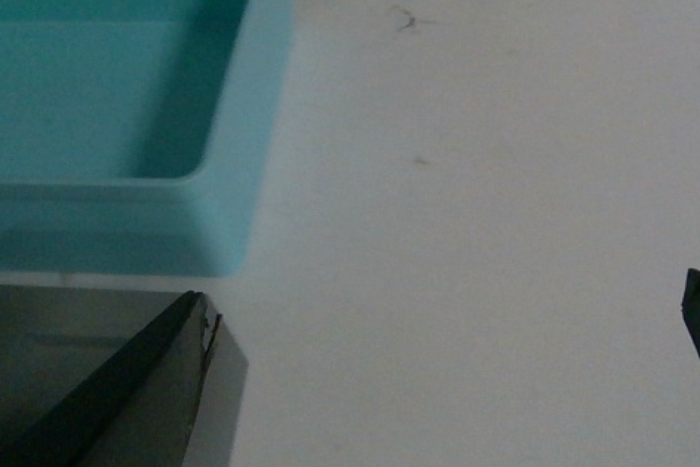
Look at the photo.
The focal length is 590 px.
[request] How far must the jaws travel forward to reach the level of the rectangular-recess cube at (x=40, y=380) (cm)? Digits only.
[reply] 7.3
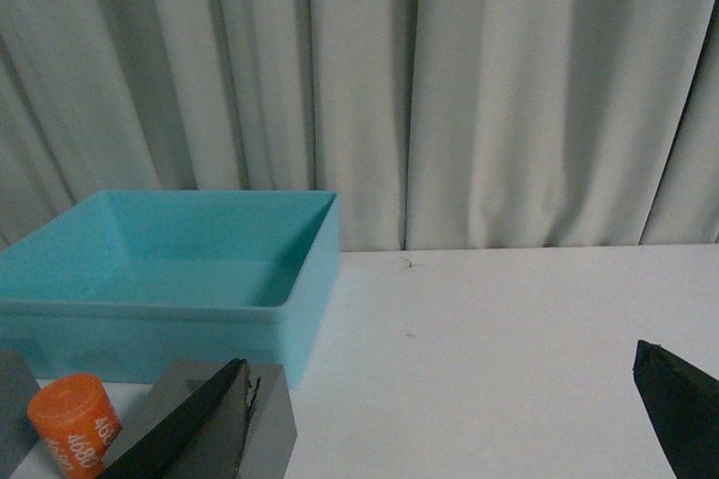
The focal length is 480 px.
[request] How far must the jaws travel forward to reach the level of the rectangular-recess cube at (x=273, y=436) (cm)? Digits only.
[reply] 15.1
